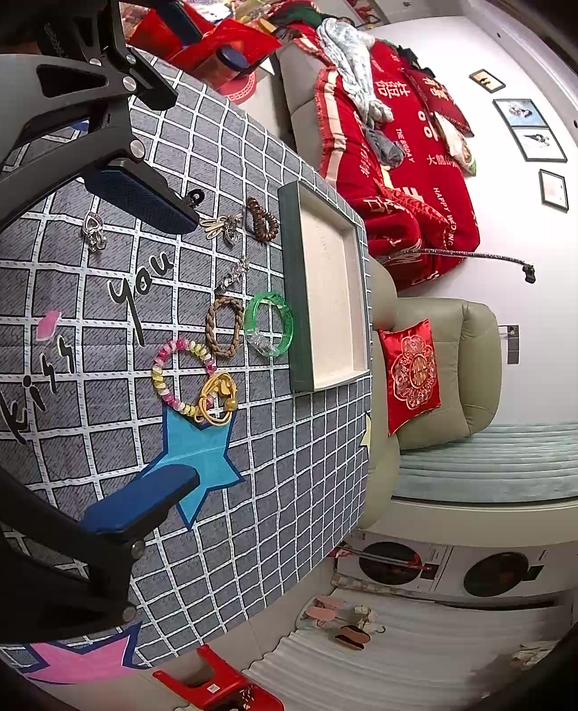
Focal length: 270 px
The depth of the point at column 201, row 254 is 25.0 centimetres.
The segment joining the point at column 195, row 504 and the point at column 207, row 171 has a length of 35.1 centimetres.
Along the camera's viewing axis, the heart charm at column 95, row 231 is 16.6 centimetres out.
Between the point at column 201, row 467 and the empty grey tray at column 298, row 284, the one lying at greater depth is the empty grey tray at column 298, row 284.
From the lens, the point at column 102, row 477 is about 16.4 centimetres away.
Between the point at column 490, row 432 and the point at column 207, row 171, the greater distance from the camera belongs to the point at column 490, row 432.
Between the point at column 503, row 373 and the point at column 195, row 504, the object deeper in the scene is the point at column 503, row 373.
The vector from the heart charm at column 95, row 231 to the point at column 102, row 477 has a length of 19.1 centimetres.
